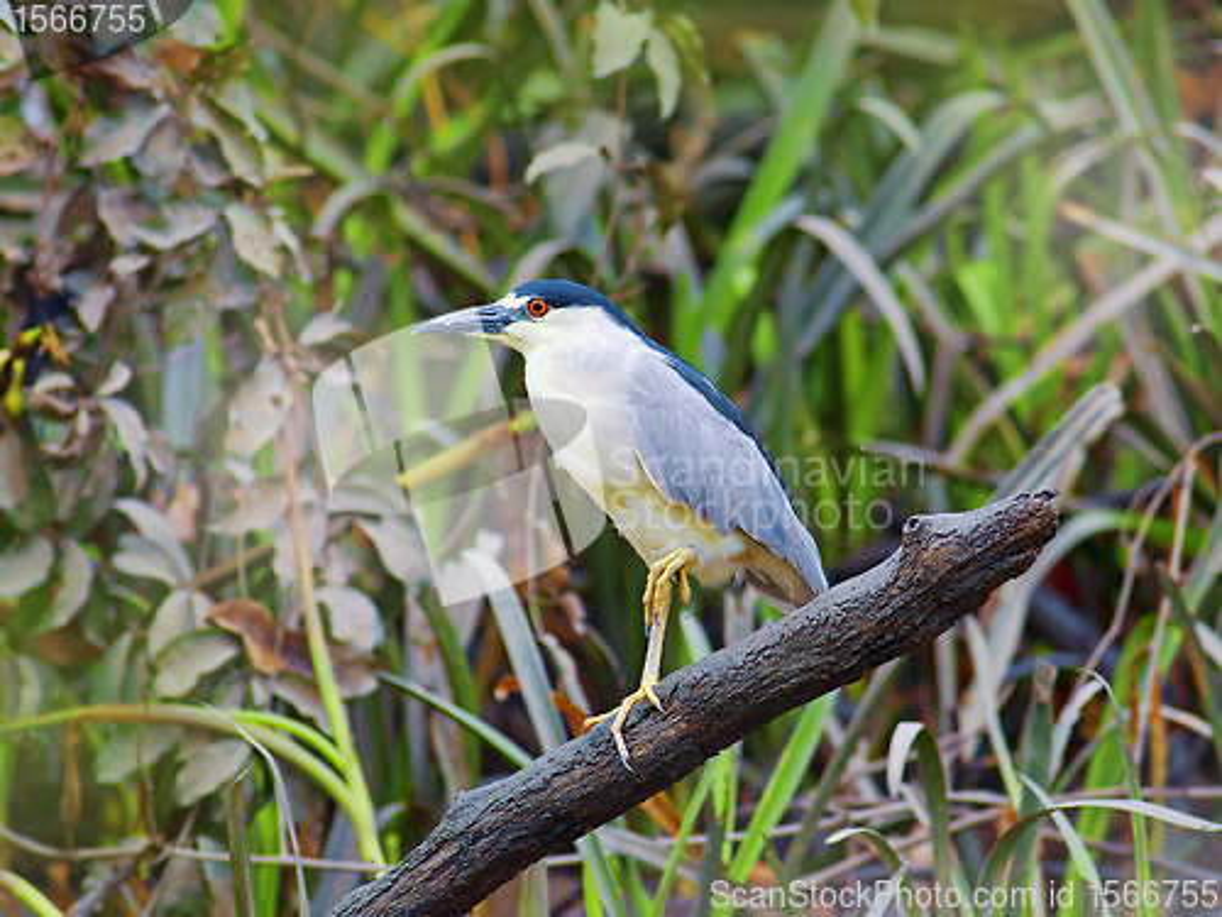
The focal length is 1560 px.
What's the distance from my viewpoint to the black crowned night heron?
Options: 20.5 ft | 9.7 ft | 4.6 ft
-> 4.6 ft
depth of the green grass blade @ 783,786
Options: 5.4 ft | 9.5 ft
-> 5.4 ft
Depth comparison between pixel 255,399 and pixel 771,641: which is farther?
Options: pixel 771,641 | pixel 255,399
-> pixel 255,399
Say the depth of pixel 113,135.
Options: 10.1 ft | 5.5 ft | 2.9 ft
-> 5.5 ft
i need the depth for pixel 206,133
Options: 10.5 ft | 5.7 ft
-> 5.7 ft
